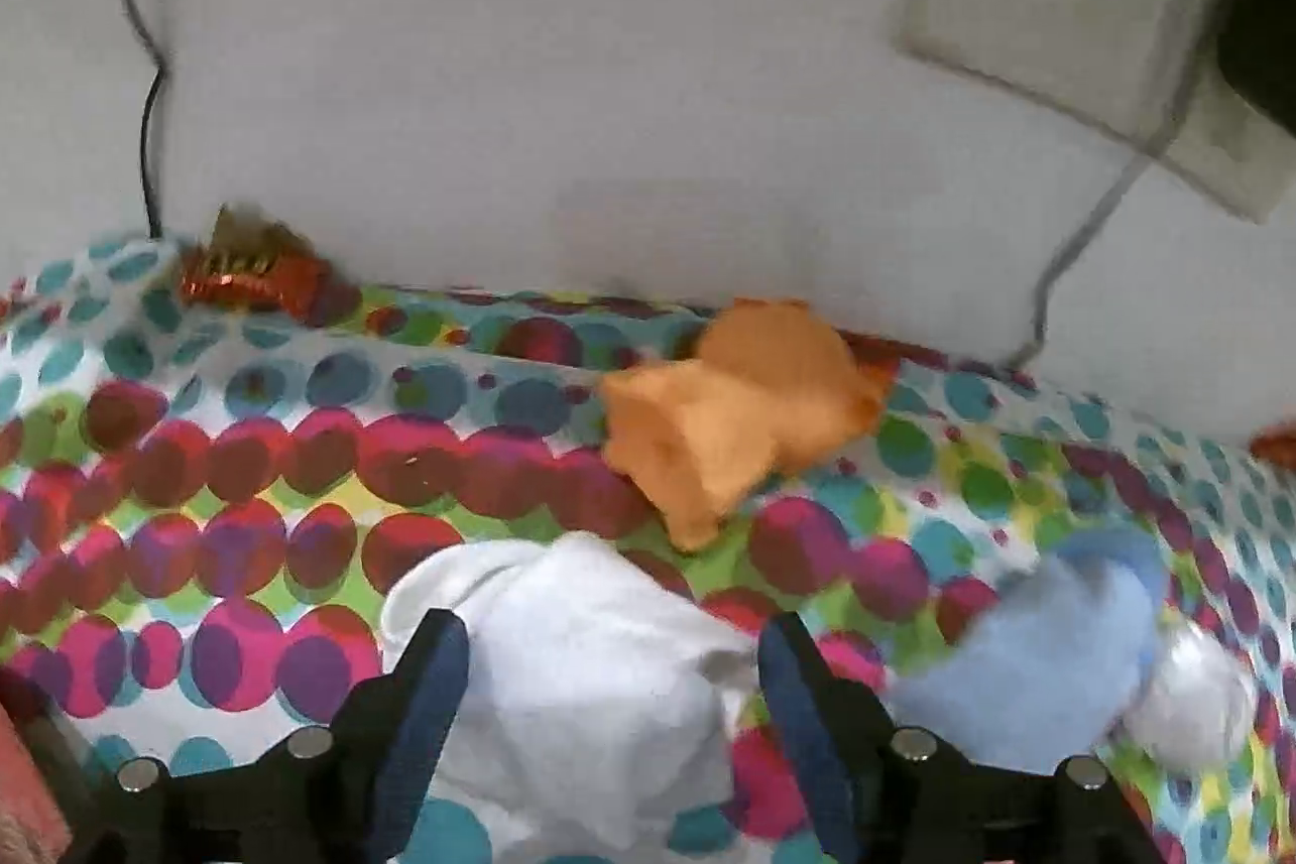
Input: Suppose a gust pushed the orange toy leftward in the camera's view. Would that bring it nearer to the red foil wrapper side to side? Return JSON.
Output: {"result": "yes"}
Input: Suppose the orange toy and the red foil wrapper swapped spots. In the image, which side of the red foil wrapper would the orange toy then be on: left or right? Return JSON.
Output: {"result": "left"}
